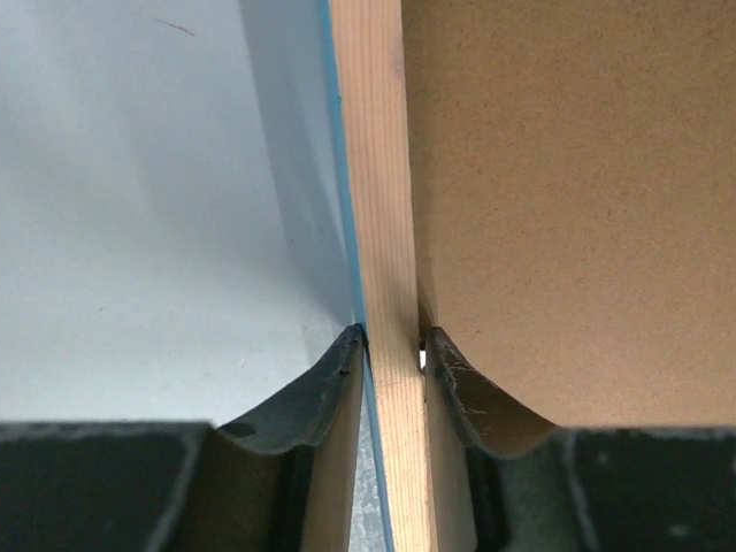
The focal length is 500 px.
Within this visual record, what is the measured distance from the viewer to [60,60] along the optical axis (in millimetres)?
109

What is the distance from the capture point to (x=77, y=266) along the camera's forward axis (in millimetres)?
131

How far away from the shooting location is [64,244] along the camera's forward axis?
0.418 feet

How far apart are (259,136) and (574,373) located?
131 mm

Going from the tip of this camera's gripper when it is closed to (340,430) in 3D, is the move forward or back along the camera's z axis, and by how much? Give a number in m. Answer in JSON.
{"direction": "back", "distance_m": 0.071}

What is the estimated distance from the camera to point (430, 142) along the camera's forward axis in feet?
0.430

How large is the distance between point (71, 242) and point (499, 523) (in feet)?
0.397

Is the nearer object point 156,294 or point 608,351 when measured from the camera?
point 156,294

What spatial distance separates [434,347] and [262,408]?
0.161 feet

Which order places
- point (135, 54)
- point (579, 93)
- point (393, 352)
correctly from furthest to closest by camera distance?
point (393, 352) > point (579, 93) > point (135, 54)

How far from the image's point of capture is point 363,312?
146mm

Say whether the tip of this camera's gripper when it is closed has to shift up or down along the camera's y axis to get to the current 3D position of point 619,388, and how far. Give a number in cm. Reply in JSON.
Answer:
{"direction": "down", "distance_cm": 2.3}

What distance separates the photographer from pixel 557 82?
0.129 metres

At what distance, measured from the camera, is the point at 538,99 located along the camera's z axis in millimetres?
130

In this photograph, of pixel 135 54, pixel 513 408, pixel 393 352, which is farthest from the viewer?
pixel 393 352

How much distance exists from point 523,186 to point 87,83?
0.111m

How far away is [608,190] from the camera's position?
143 millimetres

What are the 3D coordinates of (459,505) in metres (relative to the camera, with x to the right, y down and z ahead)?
(0.012, 0.029, 0.062)

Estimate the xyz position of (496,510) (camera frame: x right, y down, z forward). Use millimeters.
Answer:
(13, 24, 51)

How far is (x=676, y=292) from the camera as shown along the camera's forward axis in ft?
0.534

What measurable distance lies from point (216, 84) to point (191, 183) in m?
0.025

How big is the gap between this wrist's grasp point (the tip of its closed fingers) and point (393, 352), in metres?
0.006

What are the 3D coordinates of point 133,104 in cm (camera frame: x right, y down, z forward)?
(-5.3, -3.9, 11.5)

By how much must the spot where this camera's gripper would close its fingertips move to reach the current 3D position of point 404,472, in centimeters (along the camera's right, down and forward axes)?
(0.5, 5.1, 2.7)

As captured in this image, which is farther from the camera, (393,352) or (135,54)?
(393,352)

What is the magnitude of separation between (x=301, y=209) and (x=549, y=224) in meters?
0.073

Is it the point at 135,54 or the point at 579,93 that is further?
the point at 579,93
